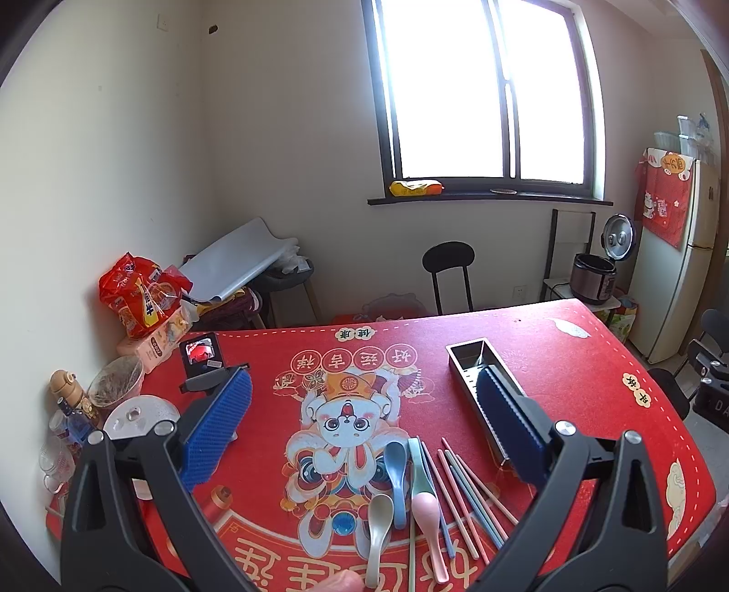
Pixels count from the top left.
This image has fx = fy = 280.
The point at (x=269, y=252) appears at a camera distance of 1187mm.
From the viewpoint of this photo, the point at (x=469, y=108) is 1173mm away.
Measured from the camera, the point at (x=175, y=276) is 738mm away.
